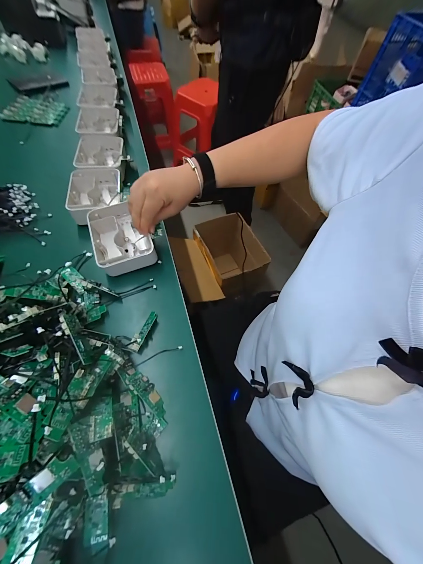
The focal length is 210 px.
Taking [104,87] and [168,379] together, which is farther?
[104,87]

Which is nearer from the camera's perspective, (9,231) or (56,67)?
(9,231)

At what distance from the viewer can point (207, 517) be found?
13.91 inches

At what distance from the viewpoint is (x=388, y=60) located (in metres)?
1.16

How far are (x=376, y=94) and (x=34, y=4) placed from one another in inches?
64.71

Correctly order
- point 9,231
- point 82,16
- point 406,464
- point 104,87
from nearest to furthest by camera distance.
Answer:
point 406,464 → point 9,231 → point 104,87 → point 82,16

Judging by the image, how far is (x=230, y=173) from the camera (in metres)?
0.38

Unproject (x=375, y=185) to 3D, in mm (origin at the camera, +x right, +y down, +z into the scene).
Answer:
(163, -95, 220)

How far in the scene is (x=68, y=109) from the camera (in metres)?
0.68

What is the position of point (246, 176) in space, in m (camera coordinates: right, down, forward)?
(0.060, -0.185, 0.391)

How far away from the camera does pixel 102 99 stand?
0.68 m

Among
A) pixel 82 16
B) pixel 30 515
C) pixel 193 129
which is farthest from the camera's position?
pixel 193 129

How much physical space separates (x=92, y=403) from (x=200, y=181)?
358mm

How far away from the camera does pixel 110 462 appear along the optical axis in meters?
0.24

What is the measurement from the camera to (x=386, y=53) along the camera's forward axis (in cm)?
112.3

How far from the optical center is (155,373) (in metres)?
0.32

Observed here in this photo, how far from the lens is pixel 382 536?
16.6cm

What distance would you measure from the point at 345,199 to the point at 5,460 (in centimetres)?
43.8

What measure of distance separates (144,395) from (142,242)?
0.867 ft

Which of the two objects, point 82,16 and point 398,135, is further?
point 82,16

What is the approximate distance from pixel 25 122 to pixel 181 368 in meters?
0.78

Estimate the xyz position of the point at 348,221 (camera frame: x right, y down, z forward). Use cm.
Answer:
(15.0, -6.5, 24.1)

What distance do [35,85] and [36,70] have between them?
209 millimetres
